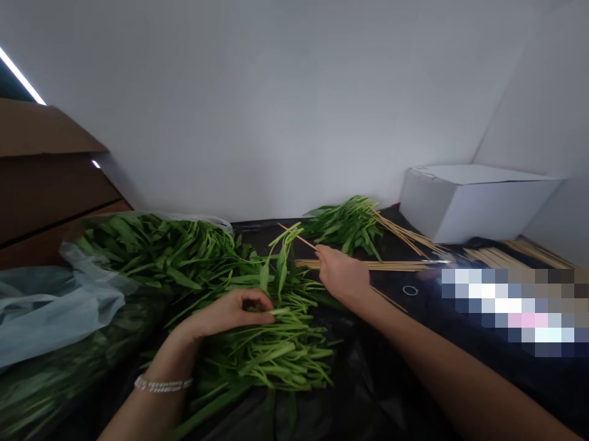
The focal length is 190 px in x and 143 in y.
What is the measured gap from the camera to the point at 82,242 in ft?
1.188

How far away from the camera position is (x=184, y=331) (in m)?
0.247

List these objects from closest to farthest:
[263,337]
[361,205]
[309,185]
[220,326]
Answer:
1. [220,326]
2. [263,337]
3. [361,205]
4. [309,185]

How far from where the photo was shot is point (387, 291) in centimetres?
37.0

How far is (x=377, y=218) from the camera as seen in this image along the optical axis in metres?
0.582

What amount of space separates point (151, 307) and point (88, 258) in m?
0.158

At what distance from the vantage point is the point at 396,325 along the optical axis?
0.787 feet

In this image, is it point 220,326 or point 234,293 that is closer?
point 220,326

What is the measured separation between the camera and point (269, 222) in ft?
2.374

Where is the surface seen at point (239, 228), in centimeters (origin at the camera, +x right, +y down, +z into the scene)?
(-20.2, 4.1, 70.4)

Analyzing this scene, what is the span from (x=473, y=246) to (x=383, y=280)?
278 mm

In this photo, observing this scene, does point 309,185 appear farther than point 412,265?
Yes

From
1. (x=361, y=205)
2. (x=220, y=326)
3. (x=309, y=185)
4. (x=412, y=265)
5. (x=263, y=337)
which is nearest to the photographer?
(x=220, y=326)

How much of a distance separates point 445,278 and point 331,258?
0.262 meters

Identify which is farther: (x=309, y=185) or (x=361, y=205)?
(x=309, y=185)

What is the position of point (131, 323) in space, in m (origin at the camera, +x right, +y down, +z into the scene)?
(-0.269, 0.227, 0.313)

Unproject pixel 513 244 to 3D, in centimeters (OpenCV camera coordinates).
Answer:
(52.3, 7.7, 45.0)

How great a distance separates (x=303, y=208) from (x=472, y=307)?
0.543 metres

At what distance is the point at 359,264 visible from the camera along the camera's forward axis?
296 millimetres

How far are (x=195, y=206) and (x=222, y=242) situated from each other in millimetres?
334

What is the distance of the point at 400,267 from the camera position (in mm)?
428

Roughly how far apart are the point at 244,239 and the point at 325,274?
0.402m

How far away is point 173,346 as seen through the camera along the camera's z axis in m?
0.237
